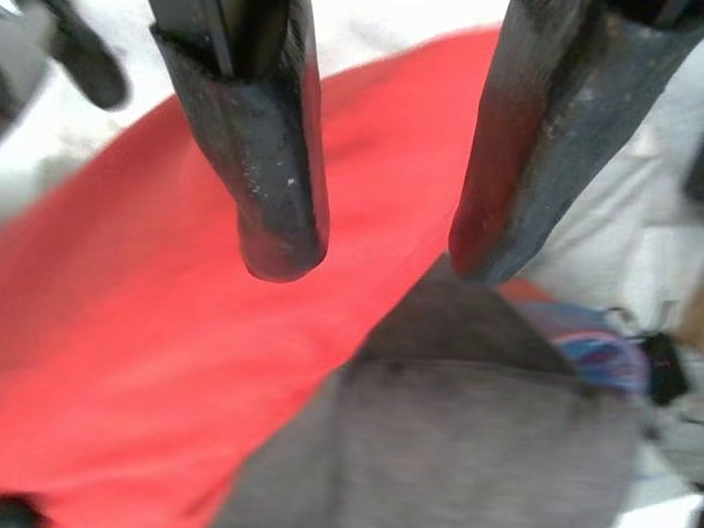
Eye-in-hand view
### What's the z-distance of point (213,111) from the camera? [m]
Roughly 0.05 m.

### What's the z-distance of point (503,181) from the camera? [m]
Roughly 0.07 m.

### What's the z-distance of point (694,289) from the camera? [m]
Roughly 0.99 m.

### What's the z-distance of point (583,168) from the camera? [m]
Roughly 0.06 m.

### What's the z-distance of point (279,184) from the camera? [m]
Roughly 0.06 m.

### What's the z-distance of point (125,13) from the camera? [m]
Roughly 0.62 m.

